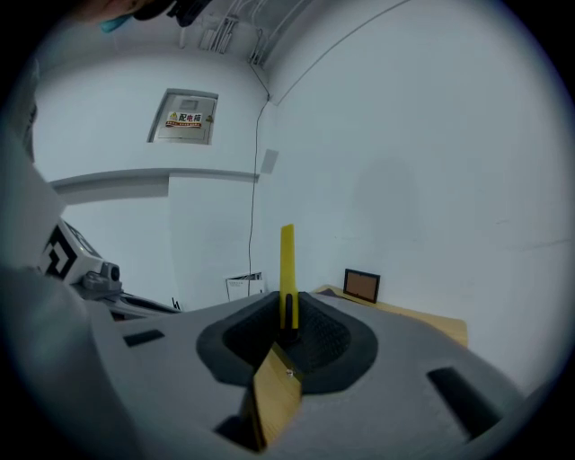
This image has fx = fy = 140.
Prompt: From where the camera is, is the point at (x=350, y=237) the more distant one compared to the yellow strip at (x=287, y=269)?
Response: Yes.

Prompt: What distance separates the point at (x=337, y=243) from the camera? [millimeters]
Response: About 597mm.

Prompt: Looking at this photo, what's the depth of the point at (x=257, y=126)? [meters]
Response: About 1.006m.

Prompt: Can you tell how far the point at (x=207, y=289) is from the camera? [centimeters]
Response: About 85.3cm.

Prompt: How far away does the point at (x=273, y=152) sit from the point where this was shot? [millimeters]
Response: About 960mm.

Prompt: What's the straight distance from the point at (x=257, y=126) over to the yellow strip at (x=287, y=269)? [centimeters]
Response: About 130.8cm.

